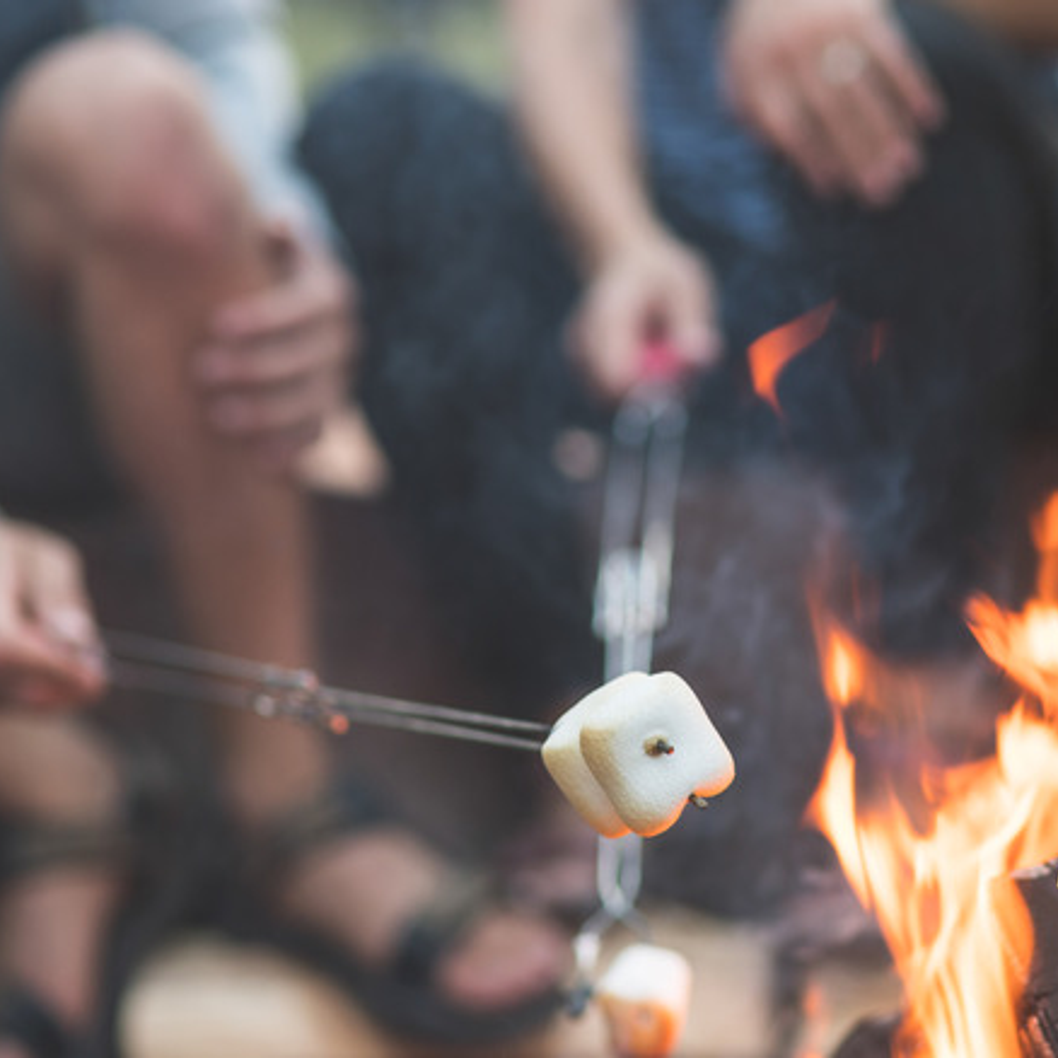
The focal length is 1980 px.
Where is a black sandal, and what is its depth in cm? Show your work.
Position in the image: (414, 945)
Edge pixels: (254, 836), (518, 1037)
Size in pixels = √((518 − 254)² + (1037 − 836)²) = 332 px
Real size ≈ 20.8 cm
Depth = focal length × real size ÷ size in pixels = 1980 × 20.8 ÷ 332 = 124.0 cm
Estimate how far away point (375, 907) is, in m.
1.25
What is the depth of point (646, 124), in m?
1.44
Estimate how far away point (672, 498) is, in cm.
128.7
